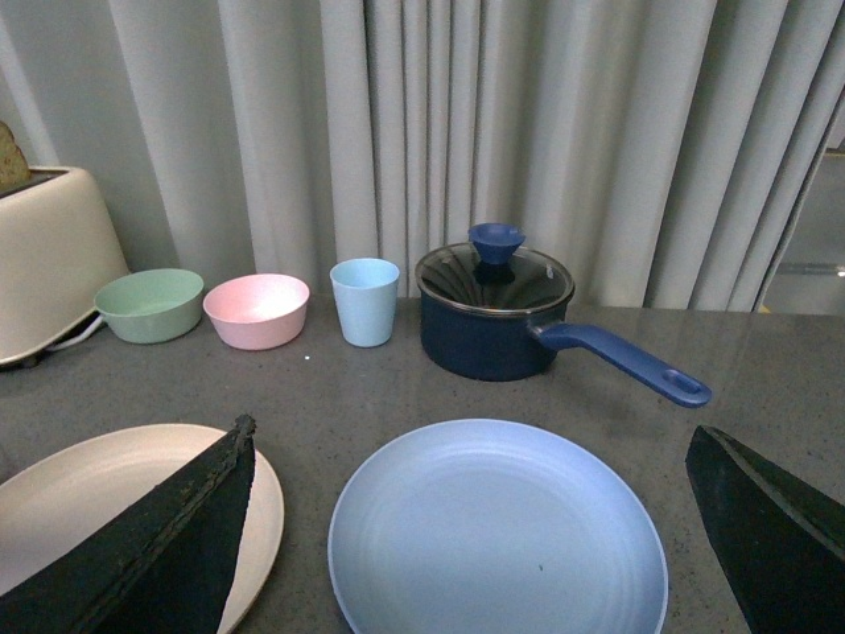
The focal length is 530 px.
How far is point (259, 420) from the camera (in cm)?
49.5
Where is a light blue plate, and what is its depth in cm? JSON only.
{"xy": [494, 543], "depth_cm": 37.6}
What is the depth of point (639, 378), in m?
0.40
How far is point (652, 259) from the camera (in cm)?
68.0
